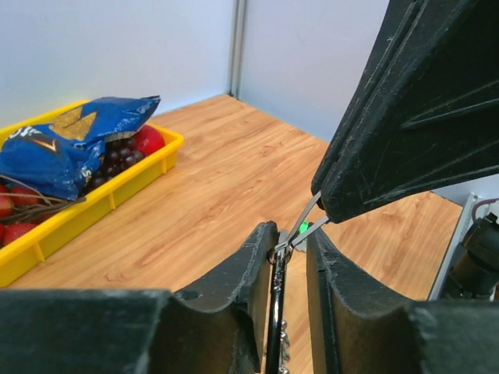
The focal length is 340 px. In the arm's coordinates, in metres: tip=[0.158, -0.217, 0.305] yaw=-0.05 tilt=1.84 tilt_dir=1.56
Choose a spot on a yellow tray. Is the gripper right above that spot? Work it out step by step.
Yellow tray: at (6, 265)
Going straight down, the gripper lands: below the image
Gap right in the image ~ -0.298 m
Gap up in the image ~ 0.159 m
Image right, in the arm's axes = (cos(yaw), sin(yaw)) = (cos(-0.05), sin(-0.05)) = (0.999, -0.050)
Image up, in the arm's axes = (-sin(yaw), cos(yaw)) = (0.050, 0.999)
Move = gap right * image right + gap up * image up = -0.298 * (0.999, -0.050) + 0.159 * (0.050, 0.999) = (-0.290, 0.174) m
New position = tip + move = (0.158, -0.217) + (-0.290, 0.174) = (-0.132, -0.043) m
Distance to move = sqrt((-0.290)**2 + 0.174**2) = 0.338 m
Lined up (within 0.02 m)? 0.338 >= 0.02, so no
